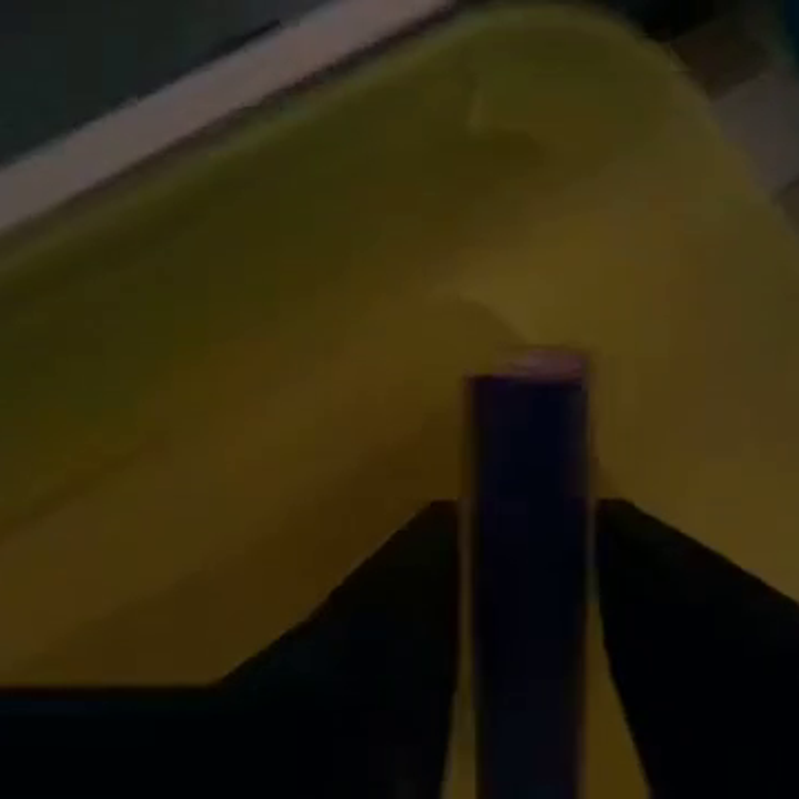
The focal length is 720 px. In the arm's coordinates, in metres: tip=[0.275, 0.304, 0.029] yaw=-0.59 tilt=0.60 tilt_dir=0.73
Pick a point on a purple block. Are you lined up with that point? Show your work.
Purple block: at (522, 533)
Spot straight below the gripper: (528, 532)
Offset right in the image ~ -0.004 m
Offset up in the image ~ -0.001 m
Image right, in the arm's axes = (cos(yaw), sin(yaw)) = (cos(-0.59), sin(-0.59)) = (0.831, -0.556)
Image up, in the arm's axes = (-sin(yaw), cos(yaw)) = (0.556, 0.831)
Move = offset right * image right + offset up * image up = -0.004 * (0.831, -0.556) + (-0.001) * (0.556, 0.831) = (-0.004, 0.001) m
Target = tip + move = (0.275, 0.304) + (-0.004, 0.001) = (0.271, 0.305) m
Length of the move = sqrt((-0.004)**2 + 0.001**2) = 0.004 m
Lined up (within 0.02 m)? 0.004 < 0.02, so yes
